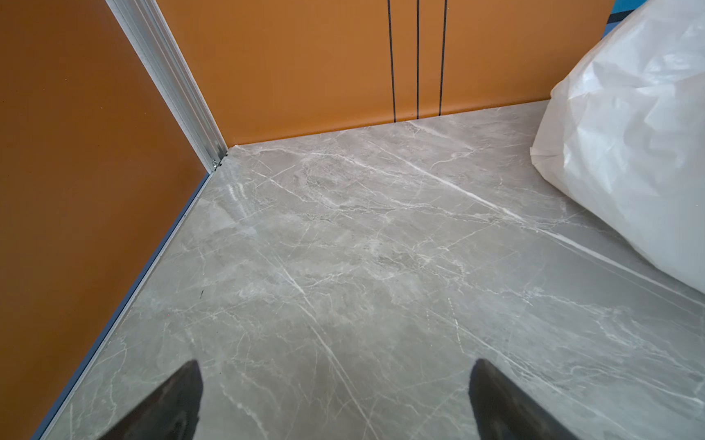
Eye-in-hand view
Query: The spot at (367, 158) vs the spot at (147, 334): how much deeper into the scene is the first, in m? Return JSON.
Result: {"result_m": 0.137}
